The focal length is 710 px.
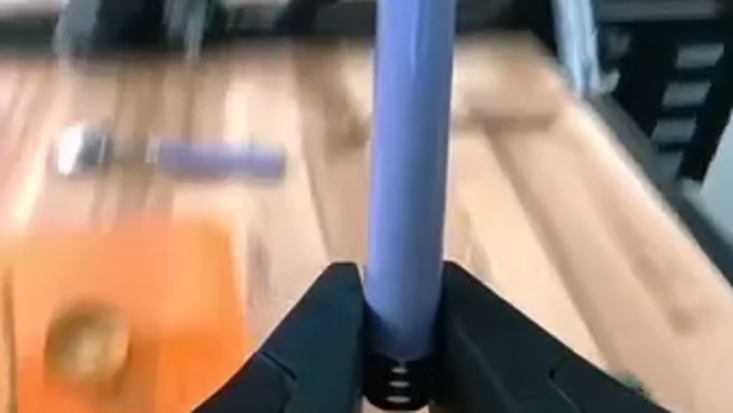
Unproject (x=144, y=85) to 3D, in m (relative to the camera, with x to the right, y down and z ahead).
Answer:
(-0.179, -0.097, 0.557)

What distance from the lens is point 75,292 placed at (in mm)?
335

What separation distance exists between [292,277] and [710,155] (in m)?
0.55

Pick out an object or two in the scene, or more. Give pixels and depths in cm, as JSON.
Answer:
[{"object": "purple handle", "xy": [412, 38], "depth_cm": 8.4}]

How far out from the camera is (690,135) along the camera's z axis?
0.74 metres

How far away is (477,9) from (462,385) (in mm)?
610

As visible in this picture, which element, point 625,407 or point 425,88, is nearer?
point 625,407

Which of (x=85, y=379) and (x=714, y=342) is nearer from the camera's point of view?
(x=85, y=379)

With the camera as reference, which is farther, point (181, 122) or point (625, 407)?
point (181, 122)

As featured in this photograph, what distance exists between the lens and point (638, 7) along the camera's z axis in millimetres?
664

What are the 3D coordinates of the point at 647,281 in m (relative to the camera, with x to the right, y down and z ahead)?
(0.157, 0.042, 0.405)

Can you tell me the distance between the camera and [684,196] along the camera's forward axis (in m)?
0.47

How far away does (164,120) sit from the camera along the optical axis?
1.697ft

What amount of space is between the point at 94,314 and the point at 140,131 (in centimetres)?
19.9

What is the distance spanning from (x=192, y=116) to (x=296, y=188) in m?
0.12

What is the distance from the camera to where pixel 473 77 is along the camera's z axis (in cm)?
58.7

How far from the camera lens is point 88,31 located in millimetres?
586

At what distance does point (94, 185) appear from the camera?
452 millimetres
